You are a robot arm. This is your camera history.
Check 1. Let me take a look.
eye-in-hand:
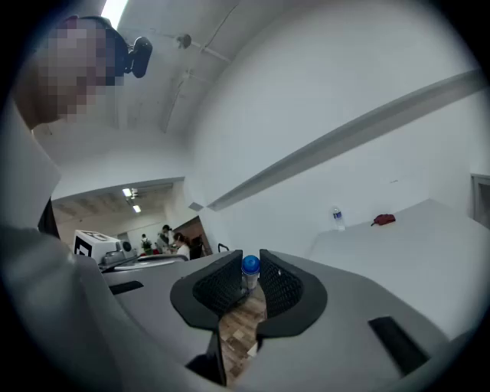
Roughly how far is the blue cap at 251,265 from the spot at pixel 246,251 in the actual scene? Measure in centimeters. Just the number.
149.9
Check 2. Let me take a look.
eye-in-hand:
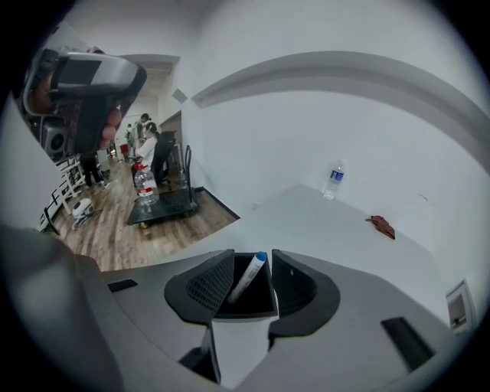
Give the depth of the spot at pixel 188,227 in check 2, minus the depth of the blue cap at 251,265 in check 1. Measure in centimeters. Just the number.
99.4
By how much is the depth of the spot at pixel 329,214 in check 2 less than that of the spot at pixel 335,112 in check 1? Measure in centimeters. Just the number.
7.9
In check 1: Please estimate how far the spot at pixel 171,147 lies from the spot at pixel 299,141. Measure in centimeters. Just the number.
198.9
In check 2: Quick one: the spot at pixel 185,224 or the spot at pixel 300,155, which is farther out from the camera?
spot at pixel 185,224
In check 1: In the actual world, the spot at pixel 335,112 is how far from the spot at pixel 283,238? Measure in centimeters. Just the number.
109.4
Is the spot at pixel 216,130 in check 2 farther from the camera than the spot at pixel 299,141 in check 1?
Yes
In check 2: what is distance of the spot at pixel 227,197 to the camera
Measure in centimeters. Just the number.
130.2
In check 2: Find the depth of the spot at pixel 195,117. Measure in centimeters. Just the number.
119.3
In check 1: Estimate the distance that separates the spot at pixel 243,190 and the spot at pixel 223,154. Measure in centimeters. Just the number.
45.5
